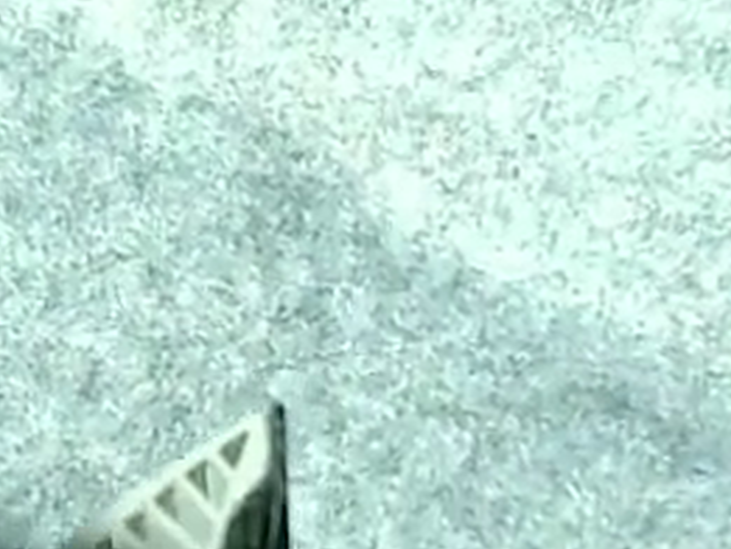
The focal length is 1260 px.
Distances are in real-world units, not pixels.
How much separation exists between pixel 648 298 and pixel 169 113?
0.238 ft

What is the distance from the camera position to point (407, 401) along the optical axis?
175 millimetres

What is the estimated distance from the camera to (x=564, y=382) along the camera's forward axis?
171mm

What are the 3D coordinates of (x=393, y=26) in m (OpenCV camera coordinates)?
(0.004, -0.035, 0.178)

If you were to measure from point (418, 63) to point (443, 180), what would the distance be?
1.7cm

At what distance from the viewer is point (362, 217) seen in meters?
0.177

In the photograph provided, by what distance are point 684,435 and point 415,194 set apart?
49 mm

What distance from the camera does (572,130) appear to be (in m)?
0.172

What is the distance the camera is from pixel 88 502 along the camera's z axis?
0.184m

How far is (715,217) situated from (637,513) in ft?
0.136

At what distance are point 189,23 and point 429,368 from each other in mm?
60

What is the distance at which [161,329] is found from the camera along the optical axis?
0.599 ft

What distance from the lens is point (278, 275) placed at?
0.588 feet

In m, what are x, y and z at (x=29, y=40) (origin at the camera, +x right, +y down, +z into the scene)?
(-0.049, -0.034, 0.188)

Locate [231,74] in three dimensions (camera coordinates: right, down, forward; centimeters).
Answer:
(-1.9, -2.9, 18.2)

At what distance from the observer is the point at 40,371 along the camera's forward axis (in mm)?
186

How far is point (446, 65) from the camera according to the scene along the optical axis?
0.578ft
